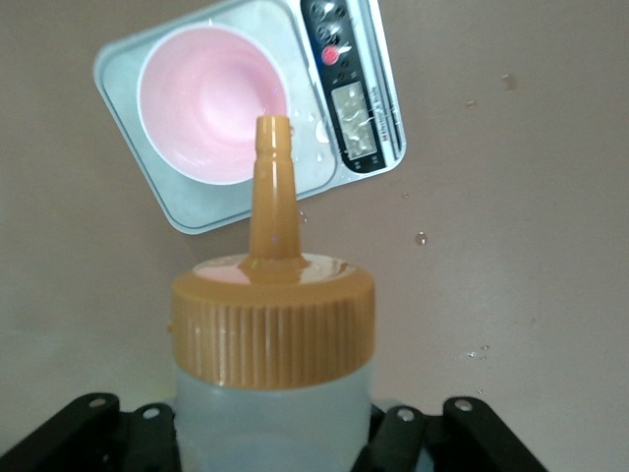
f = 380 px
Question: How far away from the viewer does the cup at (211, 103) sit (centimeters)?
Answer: I'd say 25.5 centimeters.

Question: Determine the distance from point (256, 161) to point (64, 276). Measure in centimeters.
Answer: Looks like 24.8 centimeters.

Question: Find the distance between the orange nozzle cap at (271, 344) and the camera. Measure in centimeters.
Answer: It's 14.1 centimeters away.

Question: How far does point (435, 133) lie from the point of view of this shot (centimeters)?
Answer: It's roughly 31.5 centimeters from the lens.

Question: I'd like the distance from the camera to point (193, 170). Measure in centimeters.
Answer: The depth is 20.0 centimeters.

